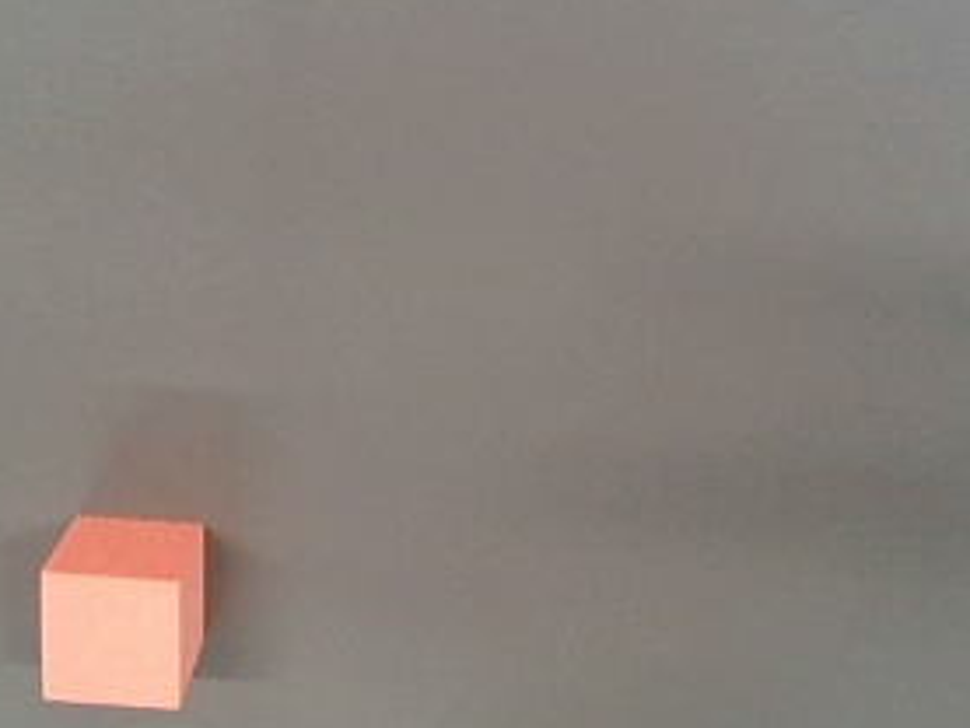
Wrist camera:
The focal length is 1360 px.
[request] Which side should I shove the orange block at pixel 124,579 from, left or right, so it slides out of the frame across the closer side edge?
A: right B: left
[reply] A
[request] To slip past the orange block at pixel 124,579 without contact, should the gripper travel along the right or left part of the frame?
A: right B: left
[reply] A
